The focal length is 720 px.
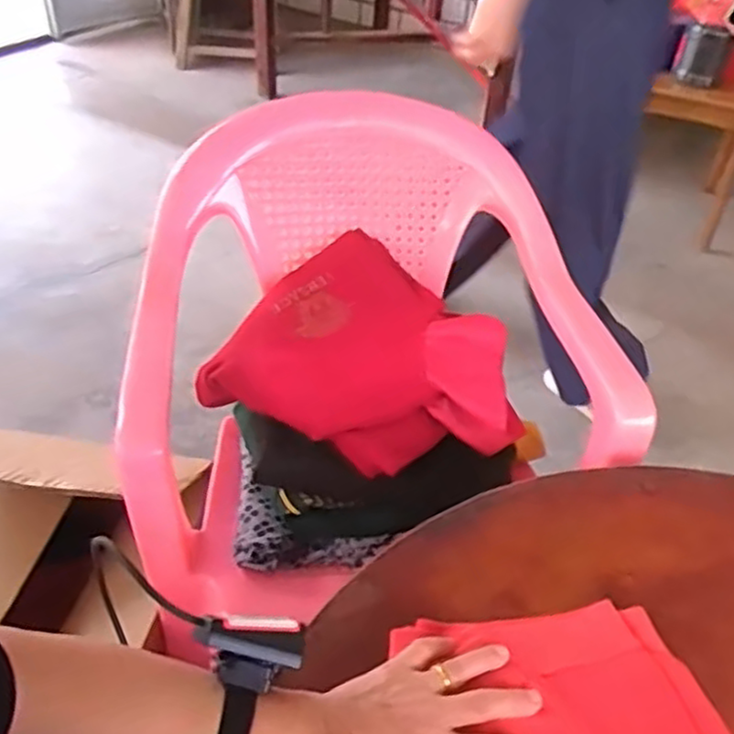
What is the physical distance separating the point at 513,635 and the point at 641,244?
1530 mm

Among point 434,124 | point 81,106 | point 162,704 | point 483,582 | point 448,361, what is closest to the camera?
point 162,704

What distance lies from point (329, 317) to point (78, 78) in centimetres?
197.6

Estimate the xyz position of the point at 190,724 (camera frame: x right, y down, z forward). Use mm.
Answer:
(-108, 220, 442)

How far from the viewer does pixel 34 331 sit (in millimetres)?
1498

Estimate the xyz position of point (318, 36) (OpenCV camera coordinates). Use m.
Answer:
(-0.158, -1.089, 2.366)

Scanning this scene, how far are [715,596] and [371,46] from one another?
7.193 feet

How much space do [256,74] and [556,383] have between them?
1.660m

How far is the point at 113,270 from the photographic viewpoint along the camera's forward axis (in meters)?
1.741

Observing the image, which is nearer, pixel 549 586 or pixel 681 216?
pixel 549 586

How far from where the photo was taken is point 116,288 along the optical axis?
167.1cm

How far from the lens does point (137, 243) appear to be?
72.44 inches

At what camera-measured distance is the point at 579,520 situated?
0.641 m

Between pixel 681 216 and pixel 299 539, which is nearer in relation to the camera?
pixel 299 539

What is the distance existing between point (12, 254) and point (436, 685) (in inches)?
62.24

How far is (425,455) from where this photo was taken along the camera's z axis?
79.1 centimetres

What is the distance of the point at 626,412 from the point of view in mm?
754

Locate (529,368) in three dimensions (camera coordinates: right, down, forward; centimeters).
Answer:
(34.9, 0.3, 154.2)

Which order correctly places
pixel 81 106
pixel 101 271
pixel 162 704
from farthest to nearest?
1. pixel 81 106
2. pixel 101 271
3. pixel 162 704

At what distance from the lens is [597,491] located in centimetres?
67.0

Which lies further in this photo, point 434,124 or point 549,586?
point 434,124

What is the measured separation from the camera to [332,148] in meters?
0.882

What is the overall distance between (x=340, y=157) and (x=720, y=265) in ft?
4.611
